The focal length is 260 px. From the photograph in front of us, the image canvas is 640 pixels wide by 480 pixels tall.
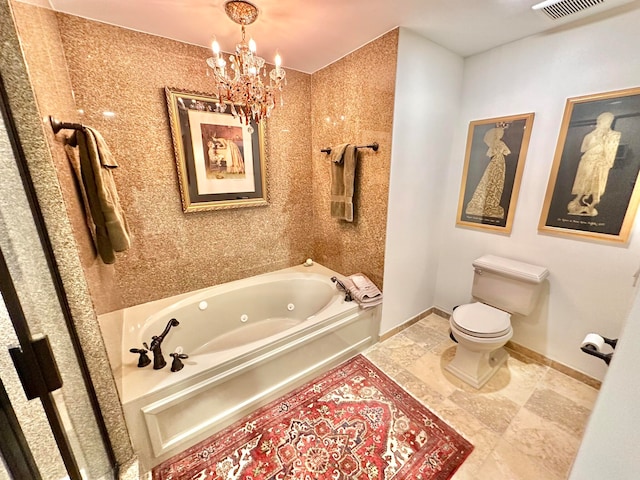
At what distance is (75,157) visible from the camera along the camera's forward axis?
1191mm

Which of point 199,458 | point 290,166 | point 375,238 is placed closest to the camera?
point 199,458

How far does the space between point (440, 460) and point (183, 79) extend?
2.84m

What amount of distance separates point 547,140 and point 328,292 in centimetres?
195

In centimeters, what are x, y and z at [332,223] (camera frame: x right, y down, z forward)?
(12, -16, 248)

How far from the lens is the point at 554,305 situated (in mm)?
1825

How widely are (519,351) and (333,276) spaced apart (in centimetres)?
162

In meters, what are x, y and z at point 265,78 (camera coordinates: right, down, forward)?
(-0.45, -1.33, 2.11)

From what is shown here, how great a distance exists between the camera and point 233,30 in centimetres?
165

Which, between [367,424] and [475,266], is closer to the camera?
[367,424]

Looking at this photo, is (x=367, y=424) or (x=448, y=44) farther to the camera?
(x=448, y=44)

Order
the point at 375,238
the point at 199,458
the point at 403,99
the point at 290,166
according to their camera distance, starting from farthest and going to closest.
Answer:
the point at 290,166
the point at 375,238
the point at 403,99
the point at 199,458

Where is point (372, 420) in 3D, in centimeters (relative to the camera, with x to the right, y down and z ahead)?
(31, 108, 153)

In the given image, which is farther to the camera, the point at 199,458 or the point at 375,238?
the point at 375,238

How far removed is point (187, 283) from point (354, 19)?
7.28ft

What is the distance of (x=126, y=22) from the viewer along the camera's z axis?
155 centimetres

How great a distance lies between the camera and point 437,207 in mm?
2281

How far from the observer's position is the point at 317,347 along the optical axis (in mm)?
1804

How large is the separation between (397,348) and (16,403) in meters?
2.12

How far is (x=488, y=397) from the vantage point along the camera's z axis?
66.3 inches

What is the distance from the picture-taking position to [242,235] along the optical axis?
7.64ft

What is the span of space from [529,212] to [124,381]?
2.72 m

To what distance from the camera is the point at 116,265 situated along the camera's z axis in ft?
5.97
